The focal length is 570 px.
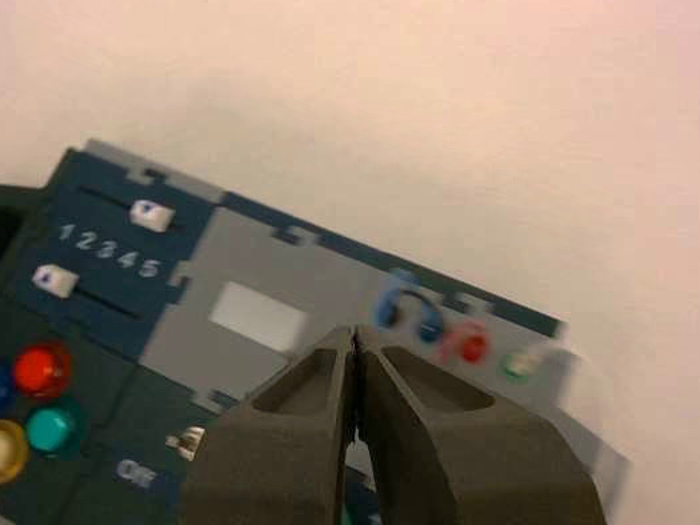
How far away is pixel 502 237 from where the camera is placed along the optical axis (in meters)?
0.397

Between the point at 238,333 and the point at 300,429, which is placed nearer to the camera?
the point at 300,429

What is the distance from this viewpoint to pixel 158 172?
0.335 metres

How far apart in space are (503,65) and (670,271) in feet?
0.616

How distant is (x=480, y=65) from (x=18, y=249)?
34.6cm

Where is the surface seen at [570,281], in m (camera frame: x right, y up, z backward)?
(0.146, -0.013, -0.385)

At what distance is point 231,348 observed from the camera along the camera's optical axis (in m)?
0.304

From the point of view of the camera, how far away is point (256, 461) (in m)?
0.075

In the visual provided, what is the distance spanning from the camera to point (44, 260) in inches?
12.77

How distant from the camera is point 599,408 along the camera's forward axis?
0.364 m

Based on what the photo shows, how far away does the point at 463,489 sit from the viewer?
0.236 ft

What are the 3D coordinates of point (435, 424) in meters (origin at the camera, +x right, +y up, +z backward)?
(0.012, -0.024, -0.085)

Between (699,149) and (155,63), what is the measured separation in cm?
41.7

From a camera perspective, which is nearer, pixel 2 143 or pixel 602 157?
pixel 602 157

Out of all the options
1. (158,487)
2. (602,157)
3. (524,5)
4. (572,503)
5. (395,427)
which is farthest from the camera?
(524,5)

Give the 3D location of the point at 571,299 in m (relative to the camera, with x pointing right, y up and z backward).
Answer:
(0.145, -0.024, -0.382)

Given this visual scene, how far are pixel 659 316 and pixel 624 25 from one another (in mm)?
222

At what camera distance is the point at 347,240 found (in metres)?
0.316

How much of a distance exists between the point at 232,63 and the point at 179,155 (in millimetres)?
89

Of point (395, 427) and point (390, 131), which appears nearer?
point (395, 427)

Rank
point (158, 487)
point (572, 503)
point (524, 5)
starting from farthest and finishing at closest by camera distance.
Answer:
point (524, 5) > point (158, 487) > point (572, 503)

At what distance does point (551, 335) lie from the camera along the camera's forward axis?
29.4 centimetres

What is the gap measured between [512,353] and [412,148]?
0.186 meters
